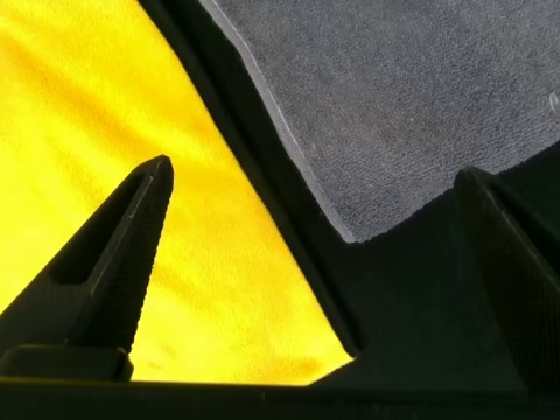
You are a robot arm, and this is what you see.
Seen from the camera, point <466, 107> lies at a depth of 0.196 m.
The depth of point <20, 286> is 0.220 m.
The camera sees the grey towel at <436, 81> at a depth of 0.194 m.
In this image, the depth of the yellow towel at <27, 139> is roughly 0.202 m.
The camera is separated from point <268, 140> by 0.205 m.
